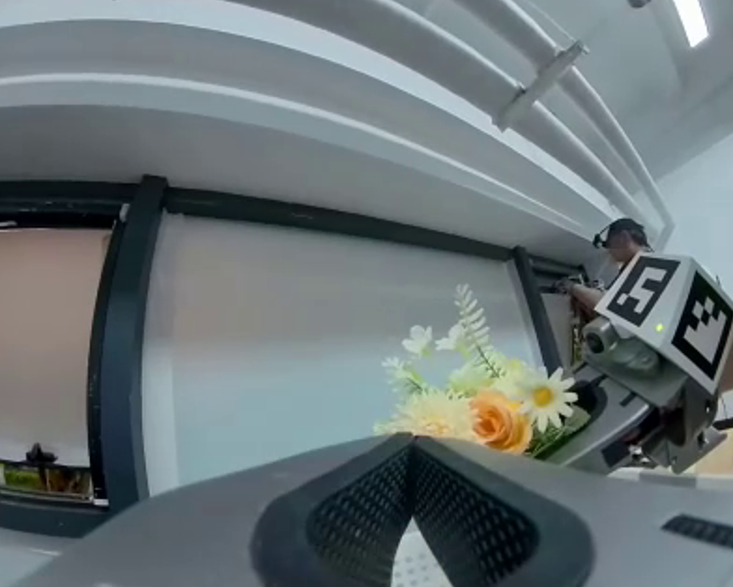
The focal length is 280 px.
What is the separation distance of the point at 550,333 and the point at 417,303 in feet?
2.562

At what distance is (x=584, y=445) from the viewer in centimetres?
12.9

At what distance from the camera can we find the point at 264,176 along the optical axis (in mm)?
833

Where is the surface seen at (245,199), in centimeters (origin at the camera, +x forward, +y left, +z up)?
(90.1, 40.3, 31.1)

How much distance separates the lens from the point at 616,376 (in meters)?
0.145

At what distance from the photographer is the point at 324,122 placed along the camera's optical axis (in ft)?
2.531

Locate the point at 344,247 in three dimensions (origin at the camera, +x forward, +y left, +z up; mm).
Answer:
(1068, 83, 173)

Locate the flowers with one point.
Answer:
[485, 406]

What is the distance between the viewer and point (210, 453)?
2.145ft

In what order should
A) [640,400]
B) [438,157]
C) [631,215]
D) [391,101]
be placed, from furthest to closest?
[631,215]
[438,157]
[391,101]
[640,400]

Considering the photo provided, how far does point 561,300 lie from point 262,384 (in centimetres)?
196.1

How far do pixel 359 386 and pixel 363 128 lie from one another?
33.33 inches

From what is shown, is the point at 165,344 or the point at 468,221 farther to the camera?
the point at 468,221

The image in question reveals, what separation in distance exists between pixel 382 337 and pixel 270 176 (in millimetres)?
642

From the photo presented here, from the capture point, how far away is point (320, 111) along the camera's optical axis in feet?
2.675

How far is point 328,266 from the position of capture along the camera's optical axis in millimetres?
1008

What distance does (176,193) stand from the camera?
31.77 inches

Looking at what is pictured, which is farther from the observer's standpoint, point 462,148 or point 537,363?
point 537,363
